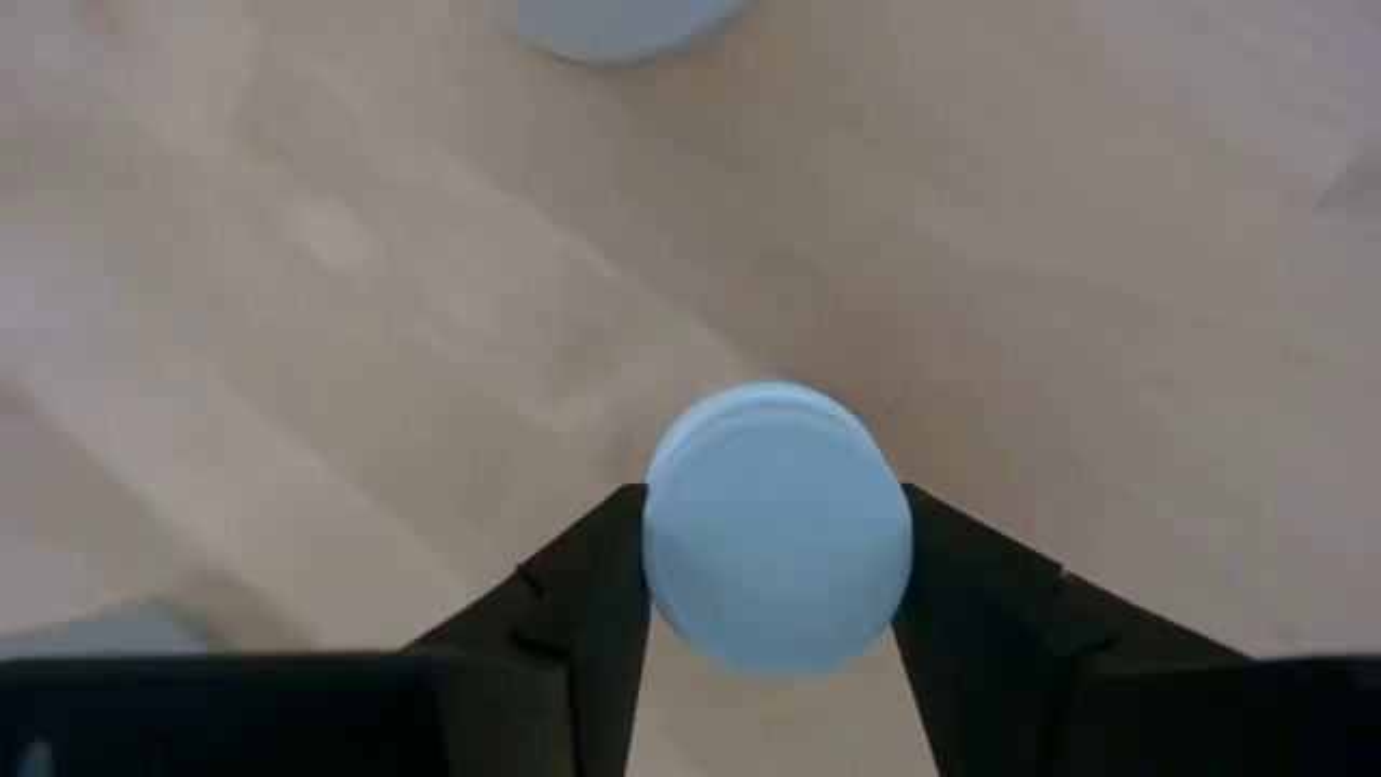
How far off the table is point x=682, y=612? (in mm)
Approx. 88 millimeters.

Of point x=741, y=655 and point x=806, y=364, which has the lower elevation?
Point x=806, y=364.

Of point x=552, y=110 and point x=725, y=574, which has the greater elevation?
Point x=725, y=574.

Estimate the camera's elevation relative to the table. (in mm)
Approx. 173 millimeters.

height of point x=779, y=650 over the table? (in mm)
Approx. 86 millimeters.

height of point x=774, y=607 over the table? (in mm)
Approx. 86 millimeters.

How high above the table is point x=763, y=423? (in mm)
Approx. 85 millimeters.

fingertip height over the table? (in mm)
Approx. 65 millimeters.

